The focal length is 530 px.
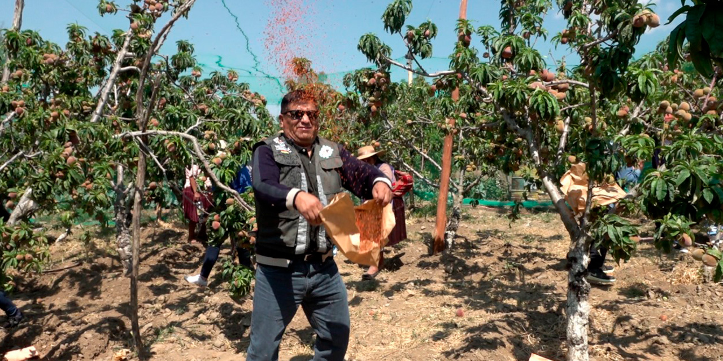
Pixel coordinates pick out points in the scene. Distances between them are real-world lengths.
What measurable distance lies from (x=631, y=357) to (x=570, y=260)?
1057 mm

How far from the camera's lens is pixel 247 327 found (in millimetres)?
4730

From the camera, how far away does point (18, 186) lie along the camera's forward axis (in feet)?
12.4

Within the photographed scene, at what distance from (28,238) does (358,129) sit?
15.9ft

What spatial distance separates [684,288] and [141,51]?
5.65m

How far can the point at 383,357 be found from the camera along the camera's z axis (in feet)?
12.8

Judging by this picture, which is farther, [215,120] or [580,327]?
[215,120]

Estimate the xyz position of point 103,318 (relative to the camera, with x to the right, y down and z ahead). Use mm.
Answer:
(-2308, 1241, 4773)

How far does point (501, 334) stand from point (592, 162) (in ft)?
5.75

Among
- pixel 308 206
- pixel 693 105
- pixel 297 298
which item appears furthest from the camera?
pixel 693 105

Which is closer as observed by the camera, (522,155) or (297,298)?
(297,298)

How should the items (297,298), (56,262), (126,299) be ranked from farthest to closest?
(56,262), (126,299), (297,298)

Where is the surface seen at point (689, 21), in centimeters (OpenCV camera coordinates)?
(91, -44, 148)

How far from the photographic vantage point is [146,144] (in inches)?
151

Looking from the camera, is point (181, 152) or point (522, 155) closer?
point (181, 152)

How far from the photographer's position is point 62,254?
293 inches

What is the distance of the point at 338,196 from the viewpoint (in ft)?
6.86

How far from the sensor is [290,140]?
2.54 meters

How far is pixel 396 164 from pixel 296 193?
687 centimetres

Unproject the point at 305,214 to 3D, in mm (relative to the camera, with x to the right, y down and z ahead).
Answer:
(-208, 126, 1995)

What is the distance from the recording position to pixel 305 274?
8.13 ft

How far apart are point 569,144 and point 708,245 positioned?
0.97 meters

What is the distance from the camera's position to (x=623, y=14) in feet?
8.68
